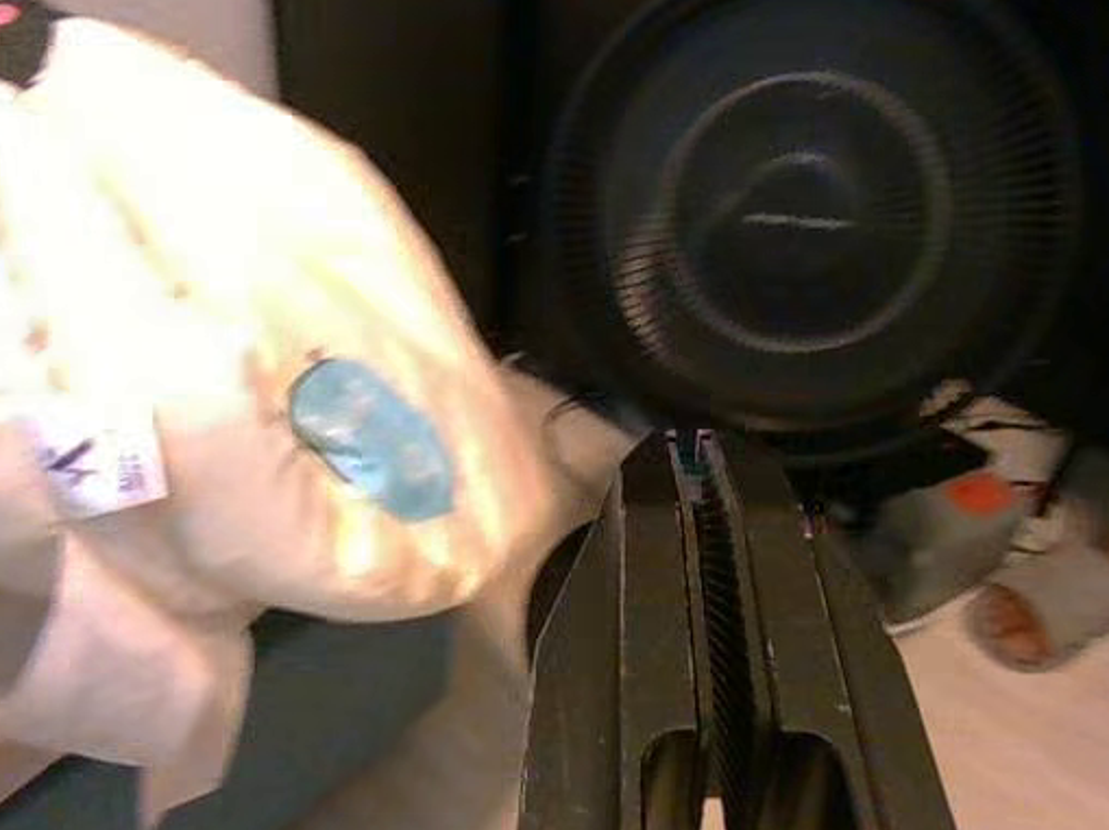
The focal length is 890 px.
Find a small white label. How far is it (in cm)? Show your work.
Pixel: (99, 452)
Edges: (86, 401), (111, 511)
Apparent size = sqrt((111 - 86)^2 + (511 - 401)^2) = 113 px
True size ≈ 3.8 cm
Distance from the camera = focal length * true size / apparent size = 890 * 3.8 / 113 = 29.9 cm
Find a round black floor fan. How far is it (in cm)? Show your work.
Pixel: (811, 164)
Edges: (561, 118), (1066, 275)
Apparent size = sqrt((1066 - 561)^2 + (275 - 118)^2) = 529 px
True size ≈ 35.2 cm
Distance from the camera = focal length * true size / apparent size = 890 * 35.2 / 529 = 59.2 cm
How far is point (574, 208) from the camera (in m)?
0.633
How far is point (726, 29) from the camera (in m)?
0.590
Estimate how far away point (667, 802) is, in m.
0.068
